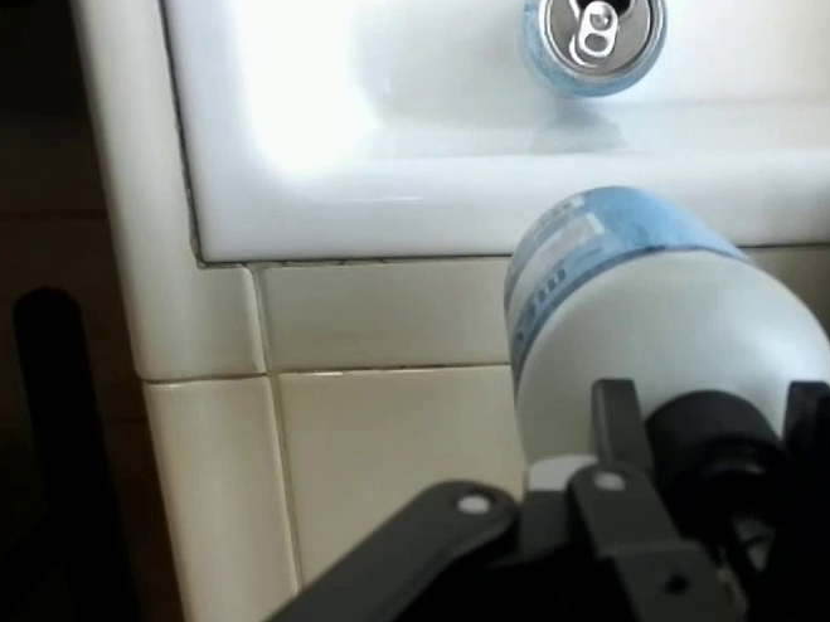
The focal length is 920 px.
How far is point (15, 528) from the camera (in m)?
1.38
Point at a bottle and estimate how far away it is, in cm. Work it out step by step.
Location: (642, 304)
Endpoints: (508, 331), (797, 299)
Size in the image = √((797 − 508)² + (331 − 299)²) = 291 px
Physical size ≈ 6.2 cm
Depth = focal length × physical size / size in the image = 920 × 6.2 / 291 = 19.6 cm
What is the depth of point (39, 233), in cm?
125.2
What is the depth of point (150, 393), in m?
0.37
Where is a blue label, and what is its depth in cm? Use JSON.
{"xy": [615, 224], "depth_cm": 20.9}
